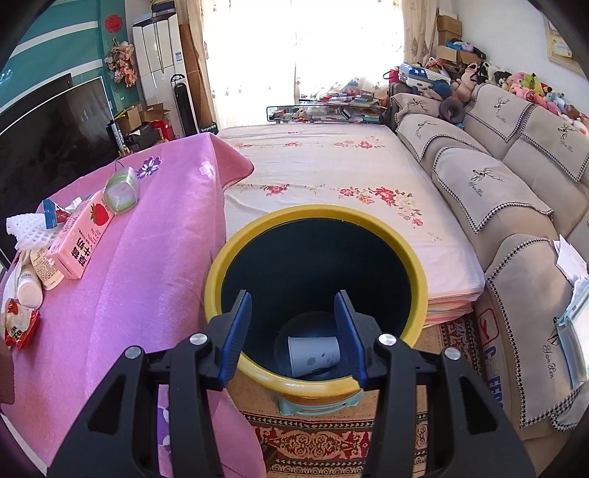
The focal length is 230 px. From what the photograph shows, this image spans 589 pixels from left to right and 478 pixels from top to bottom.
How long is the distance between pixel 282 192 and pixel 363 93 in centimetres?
184.1

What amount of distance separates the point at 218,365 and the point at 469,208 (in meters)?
1.104

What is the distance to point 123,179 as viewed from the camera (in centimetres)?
24.2

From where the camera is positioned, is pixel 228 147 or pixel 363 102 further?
pixel 363 102

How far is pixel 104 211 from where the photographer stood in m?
0.239

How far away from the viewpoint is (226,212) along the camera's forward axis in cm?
109.5

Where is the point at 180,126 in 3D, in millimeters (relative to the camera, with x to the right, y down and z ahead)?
(-1197, -1225, 1999)

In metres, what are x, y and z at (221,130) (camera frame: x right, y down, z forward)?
(-0.813, -1.272, 2.306)

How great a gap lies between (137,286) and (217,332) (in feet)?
0.478

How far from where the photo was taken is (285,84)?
2.188m

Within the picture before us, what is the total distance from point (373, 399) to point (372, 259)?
0.662m

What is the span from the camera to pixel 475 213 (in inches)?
28.82

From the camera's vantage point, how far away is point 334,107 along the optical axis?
206.6cm

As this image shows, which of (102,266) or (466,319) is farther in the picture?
(466,319)

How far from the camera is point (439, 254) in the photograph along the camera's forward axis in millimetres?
801

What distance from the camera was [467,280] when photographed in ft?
2.260

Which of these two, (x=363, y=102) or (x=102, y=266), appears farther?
(x=363, y=102)

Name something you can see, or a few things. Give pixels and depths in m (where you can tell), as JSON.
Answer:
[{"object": "white paper cup", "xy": [313, 355]}, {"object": "bin", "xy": [420, 272], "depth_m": 0.210}]
